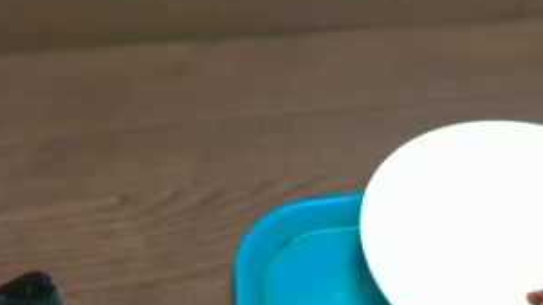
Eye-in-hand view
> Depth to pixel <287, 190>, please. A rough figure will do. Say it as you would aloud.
Forty centimetres.
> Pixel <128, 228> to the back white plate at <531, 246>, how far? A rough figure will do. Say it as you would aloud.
Twenty-four centimetres.
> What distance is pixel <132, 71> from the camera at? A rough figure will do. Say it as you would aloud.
Fifty-six centimetres.
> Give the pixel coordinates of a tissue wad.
Not in view.
